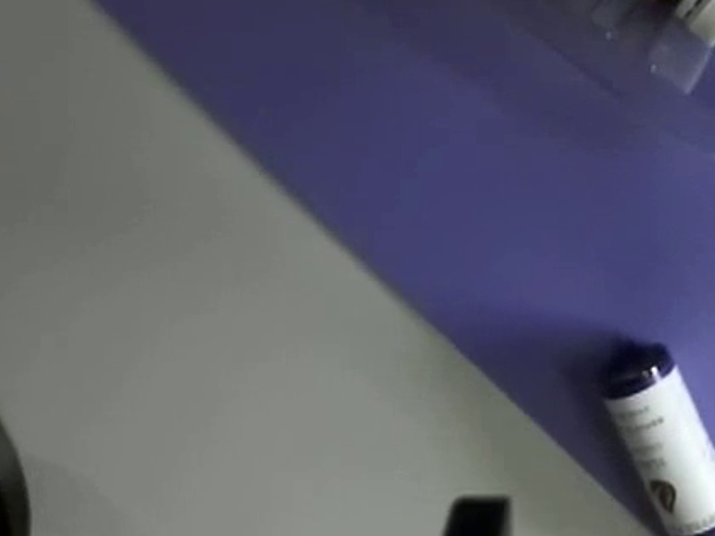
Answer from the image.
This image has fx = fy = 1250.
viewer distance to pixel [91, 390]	44.1 cm
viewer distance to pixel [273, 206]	39.8 cm
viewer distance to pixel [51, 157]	41.6 cm
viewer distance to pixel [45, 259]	42.9 cm
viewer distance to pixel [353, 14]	37.0 cm
